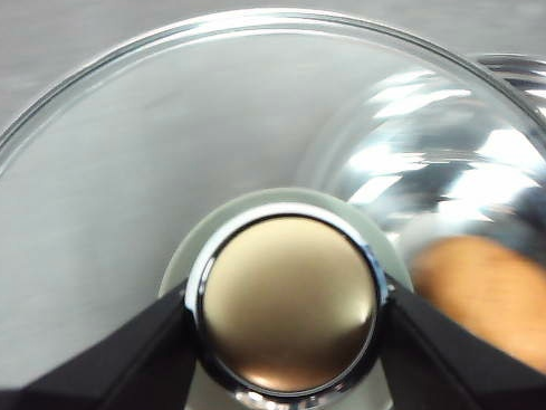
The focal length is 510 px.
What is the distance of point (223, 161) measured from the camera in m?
0.436

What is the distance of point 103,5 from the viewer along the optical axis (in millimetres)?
513

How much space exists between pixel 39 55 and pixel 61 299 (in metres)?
0.243

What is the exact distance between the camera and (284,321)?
104 millimetres

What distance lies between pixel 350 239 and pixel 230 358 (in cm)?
3.5

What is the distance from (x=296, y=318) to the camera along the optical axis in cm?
10.4

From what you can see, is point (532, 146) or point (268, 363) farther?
point (532, 146)

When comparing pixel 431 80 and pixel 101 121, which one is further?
pixel 101 121

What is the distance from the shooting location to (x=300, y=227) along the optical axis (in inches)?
4.33

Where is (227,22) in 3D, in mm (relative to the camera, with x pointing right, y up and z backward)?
(-16, 65, -181)

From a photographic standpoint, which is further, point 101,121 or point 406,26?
point 406,26

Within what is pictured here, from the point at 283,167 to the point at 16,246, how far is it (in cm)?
22.1

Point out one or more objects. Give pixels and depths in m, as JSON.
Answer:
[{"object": "potato", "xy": [497, 301], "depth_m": 0.252}]

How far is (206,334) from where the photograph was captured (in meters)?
0.105

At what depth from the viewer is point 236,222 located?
0.112 metres

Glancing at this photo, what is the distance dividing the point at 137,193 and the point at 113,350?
345mm

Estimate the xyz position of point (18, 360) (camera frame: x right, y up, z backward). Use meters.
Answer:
(-0.181, -0.111, -0.373)

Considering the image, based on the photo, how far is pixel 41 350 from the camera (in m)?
0.376
